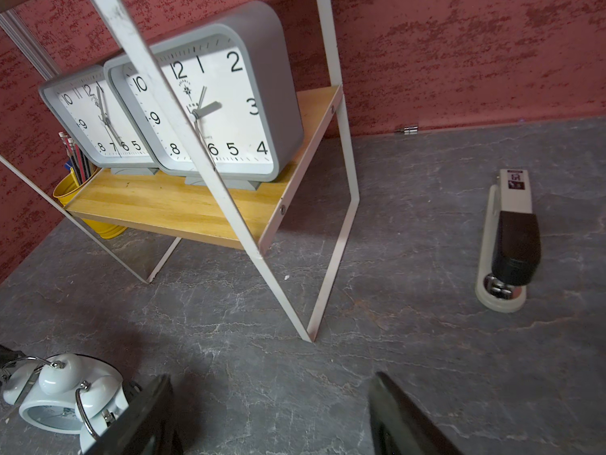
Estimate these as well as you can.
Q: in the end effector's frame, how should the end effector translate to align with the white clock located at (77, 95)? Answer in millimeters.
Left by 205mm, up by 84mm

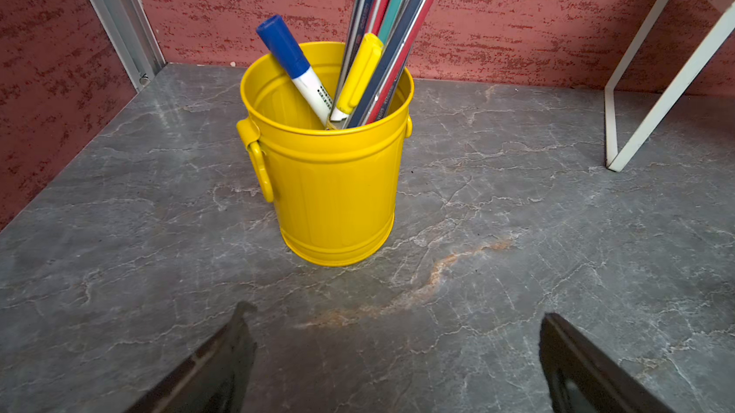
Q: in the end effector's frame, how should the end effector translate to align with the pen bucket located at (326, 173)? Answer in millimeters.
Left by 35mm, up by 16mm

